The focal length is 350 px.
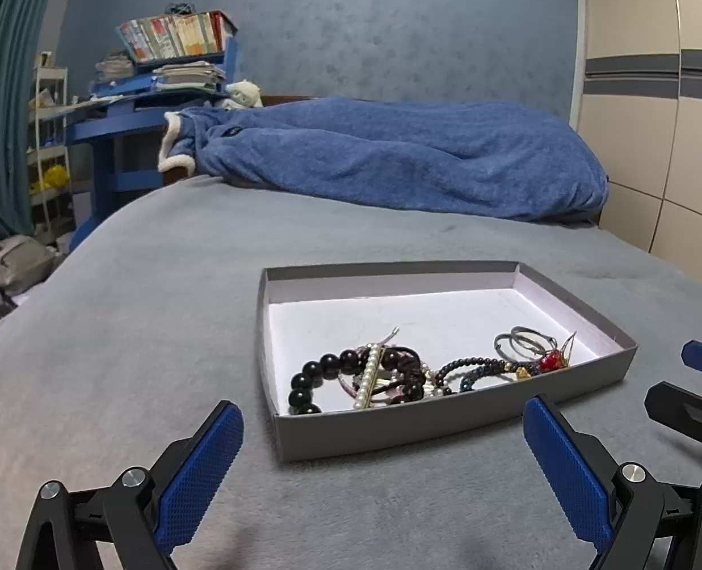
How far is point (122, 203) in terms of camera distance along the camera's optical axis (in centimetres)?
158.2

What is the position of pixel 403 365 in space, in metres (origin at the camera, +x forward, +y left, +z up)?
(0.223, -0.034, -0.053)

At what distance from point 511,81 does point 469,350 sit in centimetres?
191.6

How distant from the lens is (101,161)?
1380mm

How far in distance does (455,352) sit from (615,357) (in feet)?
0.435

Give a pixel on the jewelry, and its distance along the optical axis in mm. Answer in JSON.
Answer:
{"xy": [384, 375], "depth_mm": 234}

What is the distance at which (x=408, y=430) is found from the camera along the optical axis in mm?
172

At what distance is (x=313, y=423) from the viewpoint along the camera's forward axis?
0.505 ft

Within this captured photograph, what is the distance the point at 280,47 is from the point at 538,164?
135.8 cm

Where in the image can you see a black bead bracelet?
[322,375]

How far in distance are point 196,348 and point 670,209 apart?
171.4 centimetres

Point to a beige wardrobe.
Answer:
(696,117)

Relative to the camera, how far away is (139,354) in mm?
232

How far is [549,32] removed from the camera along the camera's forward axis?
1.405 m

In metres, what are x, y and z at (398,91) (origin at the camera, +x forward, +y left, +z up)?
(1.580, -0.221, 0.991)

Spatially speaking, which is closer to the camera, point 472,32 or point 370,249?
point 370,249

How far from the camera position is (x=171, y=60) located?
122.5 centimetres

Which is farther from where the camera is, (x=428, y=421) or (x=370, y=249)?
(x=370, y=249)

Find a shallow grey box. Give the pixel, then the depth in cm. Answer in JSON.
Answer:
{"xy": [444, 429], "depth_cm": 17.9}

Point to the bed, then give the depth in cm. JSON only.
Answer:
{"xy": [156, 360], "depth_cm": 23.1}

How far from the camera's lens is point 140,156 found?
151.4cm

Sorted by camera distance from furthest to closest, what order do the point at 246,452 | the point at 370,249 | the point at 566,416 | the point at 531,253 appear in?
the point at 531,253, the point at 370,249, the point at 566,416, the point at 246,452
